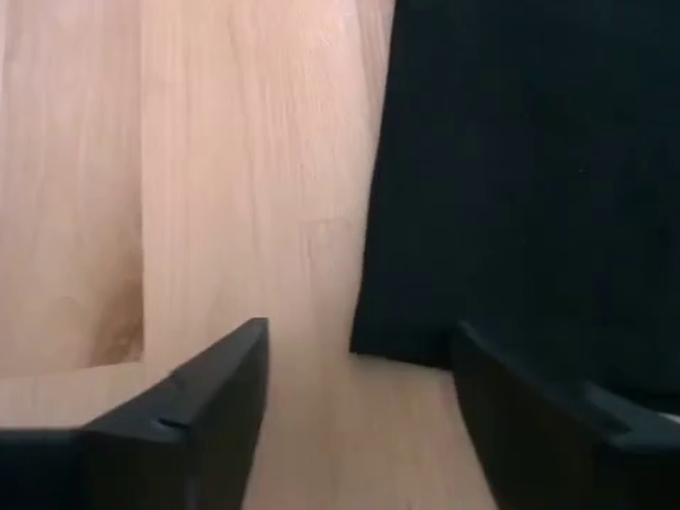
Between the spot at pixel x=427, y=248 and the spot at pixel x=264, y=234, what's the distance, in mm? 44 mm
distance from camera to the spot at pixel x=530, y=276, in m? 0.12 m
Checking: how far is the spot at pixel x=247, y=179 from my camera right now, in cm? 13 cm
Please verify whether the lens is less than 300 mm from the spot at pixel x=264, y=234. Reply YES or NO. YES
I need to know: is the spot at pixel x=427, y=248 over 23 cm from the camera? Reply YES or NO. NO
